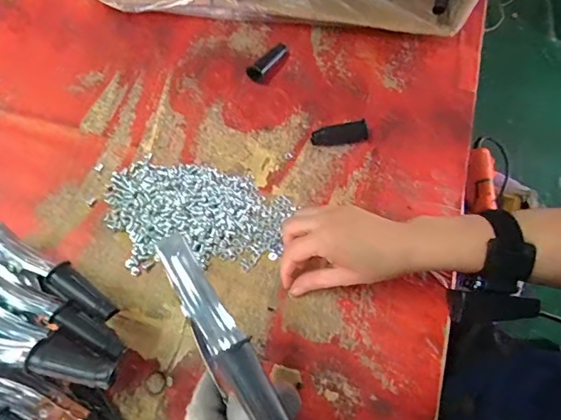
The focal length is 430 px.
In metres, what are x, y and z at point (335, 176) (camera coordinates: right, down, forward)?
(0.061, -0.038, 0.488)

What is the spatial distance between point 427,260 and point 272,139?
0.223 m

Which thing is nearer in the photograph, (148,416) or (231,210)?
(148,416)

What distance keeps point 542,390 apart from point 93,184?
1.554 ft

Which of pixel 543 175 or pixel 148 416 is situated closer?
pixel 148 416

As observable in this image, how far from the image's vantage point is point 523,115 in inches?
65.89

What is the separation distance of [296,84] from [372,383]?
13.85 inches

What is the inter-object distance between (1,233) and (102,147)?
150 millimetres

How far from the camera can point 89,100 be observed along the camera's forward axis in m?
0.496

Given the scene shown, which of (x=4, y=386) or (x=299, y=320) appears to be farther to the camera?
(x=299, y=320)

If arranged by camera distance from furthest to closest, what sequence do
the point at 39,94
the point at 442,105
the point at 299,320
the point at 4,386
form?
the point at 442,105
the point at 39,94
the point at 299,320
the point at 4,386

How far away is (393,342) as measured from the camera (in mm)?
424

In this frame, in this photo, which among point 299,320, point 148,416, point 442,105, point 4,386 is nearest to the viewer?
point 4,386

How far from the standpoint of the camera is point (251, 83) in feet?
1.745

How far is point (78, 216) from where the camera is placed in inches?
17.23

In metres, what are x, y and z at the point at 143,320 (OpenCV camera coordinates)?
(-0.133, 0.108, 0.404)

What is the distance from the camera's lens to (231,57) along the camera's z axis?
1.781ft

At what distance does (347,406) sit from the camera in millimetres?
395

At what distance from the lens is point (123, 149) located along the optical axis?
0.472 metres

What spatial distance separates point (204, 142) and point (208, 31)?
6.87 inches

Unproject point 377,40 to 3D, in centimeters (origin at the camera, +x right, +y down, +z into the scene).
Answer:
(12.6, -22.3, 57.2)

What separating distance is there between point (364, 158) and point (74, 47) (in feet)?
1.303

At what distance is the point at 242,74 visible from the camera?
536 mm
